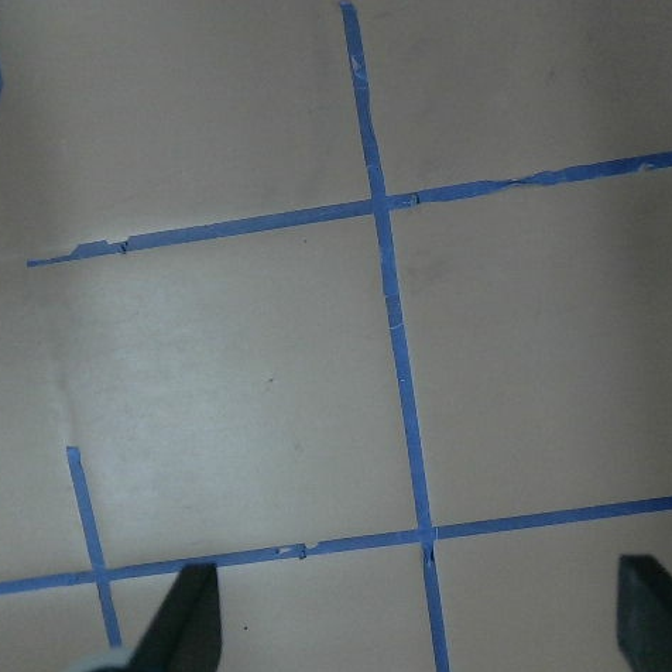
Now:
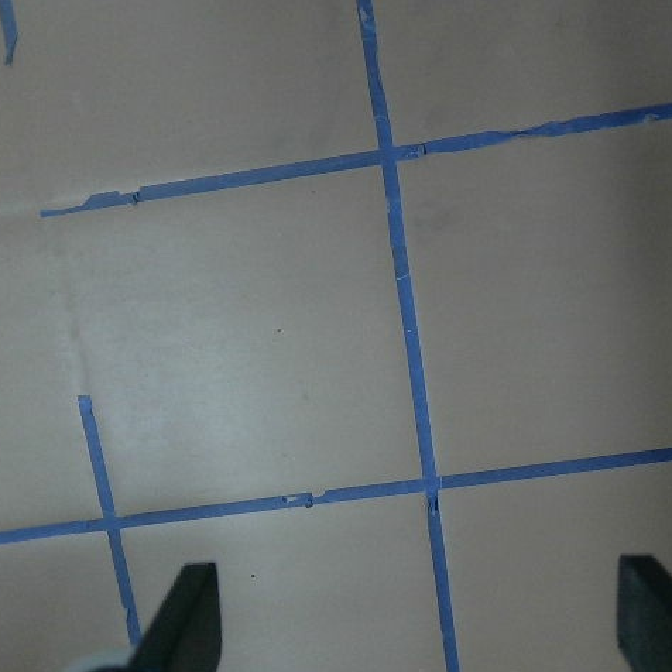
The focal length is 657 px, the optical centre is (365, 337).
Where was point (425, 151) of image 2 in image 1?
[418, 200]
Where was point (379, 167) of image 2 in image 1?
[371, 216]
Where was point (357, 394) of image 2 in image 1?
[351, 444]
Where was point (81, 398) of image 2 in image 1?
[69, 449]
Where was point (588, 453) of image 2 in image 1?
[585, 503]
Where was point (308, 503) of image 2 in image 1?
[301, 554]
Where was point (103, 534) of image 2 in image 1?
[92, 586]
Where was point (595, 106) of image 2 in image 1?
[589, 155]
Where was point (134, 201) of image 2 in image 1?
[123, 250]
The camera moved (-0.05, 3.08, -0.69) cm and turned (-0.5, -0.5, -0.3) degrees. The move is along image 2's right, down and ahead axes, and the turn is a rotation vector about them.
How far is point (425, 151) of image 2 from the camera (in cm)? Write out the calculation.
Same point in image 1: (418, 200)
Lens distortion: small
Without the rotation = (418, 200) rotated by (0.5, 0.5, 0.3) degrees = (425, 194)
Disparity in y = 194 - 151 = 43 px
Pixels from centre = 194 - 337 = -143 px
Depth = (focal length * move down - pixels from centre * move ahead) / disparity = (657 * 3.08 - (-143) * (-0.69)) / 43 = (2023.56 - 98.67) / 43 = 1924.89 / 43 = 44.8 cm
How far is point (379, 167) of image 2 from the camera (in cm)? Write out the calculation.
Same point in image 1: (371, 216)
Lens distortion: small
Without the rotation = (371, 216) rotated by (0.5, 0.5, 0.3) degrees = (377, 210)
Disparity in y = 210 - 167 = 43 px
Pixels from centre = 210 - 337 = -127 px
Depth = (focal length * move down - pixels from centre * move ahead) / disparity = (657 * 3.08 - (-127) * (-0.69)) / 43 = (2023.56 - 87.63) / 43 = 1935.93 / 43 = 45.0 cm
